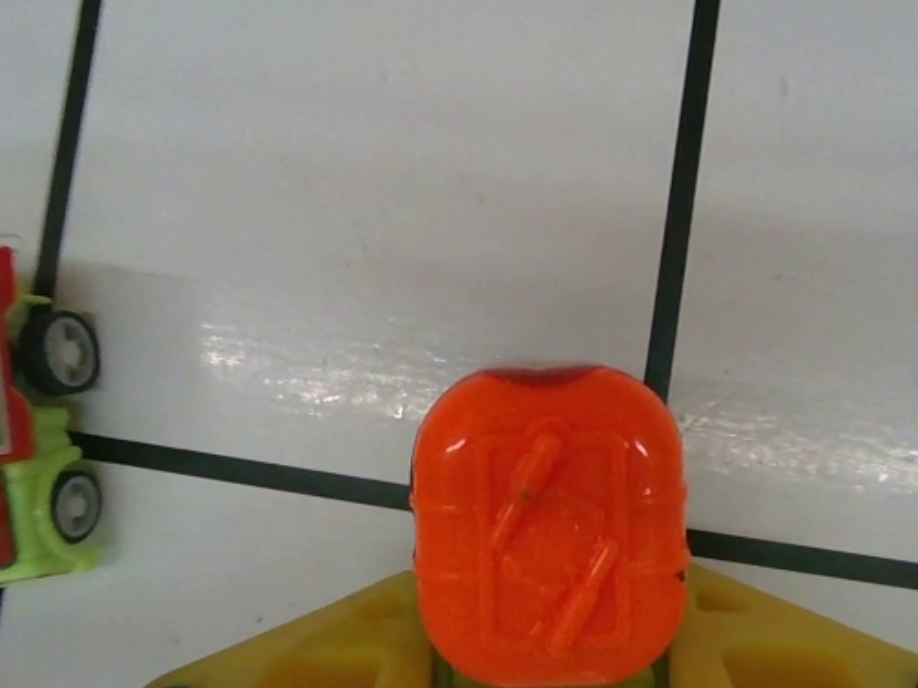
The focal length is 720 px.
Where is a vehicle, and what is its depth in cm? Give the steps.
Position in the image: (24, 493)
Edge pixels: (25, 294), (25, 577)
Size in the image = 577 - 294 = 283 px
Real size ~ 4.0 cm
Distance = focal length * real size / size in the image = 720 * 4.0 / 283 = 10.2 cm
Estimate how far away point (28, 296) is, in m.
0.106
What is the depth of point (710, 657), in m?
0.068
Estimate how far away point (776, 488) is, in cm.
10.8
